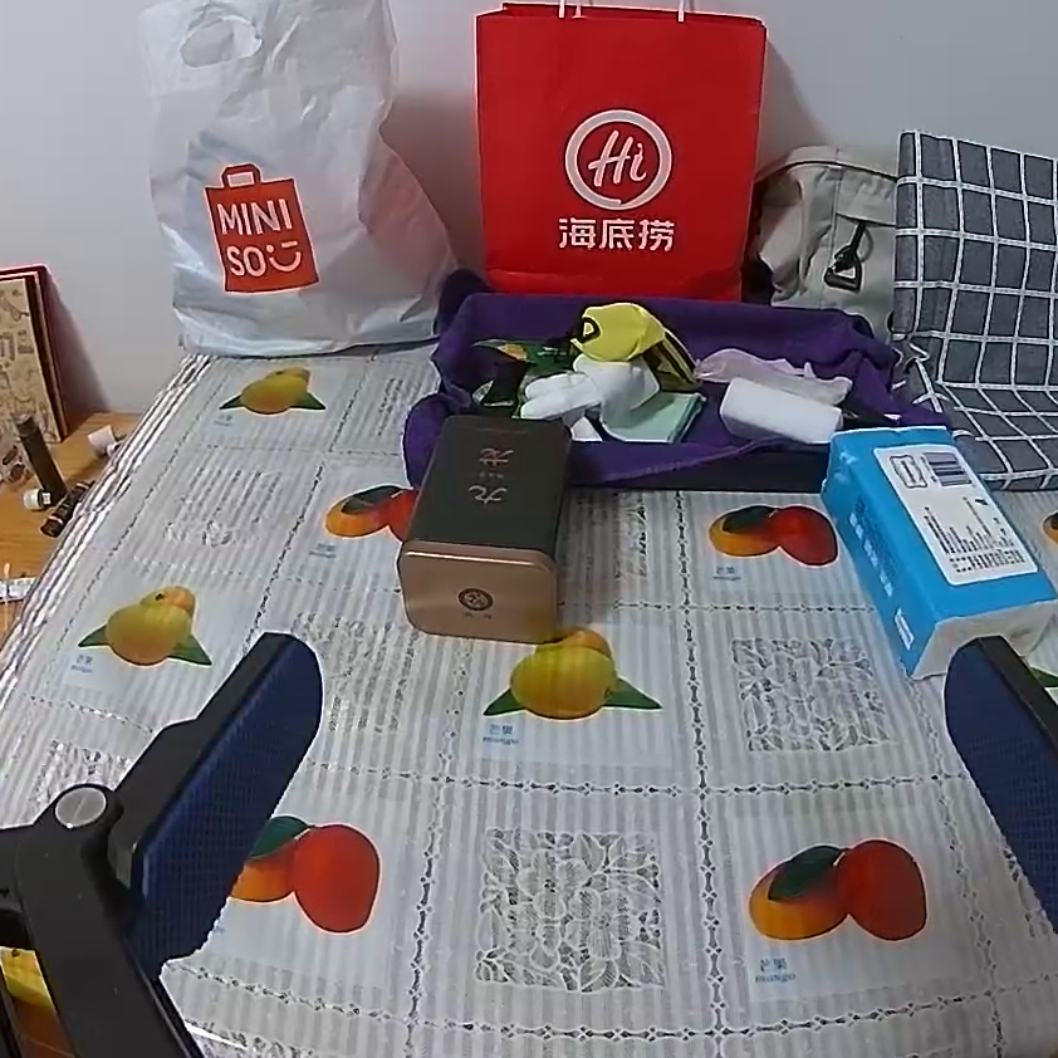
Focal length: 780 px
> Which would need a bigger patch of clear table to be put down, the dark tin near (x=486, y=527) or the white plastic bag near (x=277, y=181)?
the white plastic bag
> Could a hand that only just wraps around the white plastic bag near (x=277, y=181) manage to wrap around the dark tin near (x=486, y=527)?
yes
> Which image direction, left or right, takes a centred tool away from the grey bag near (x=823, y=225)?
left
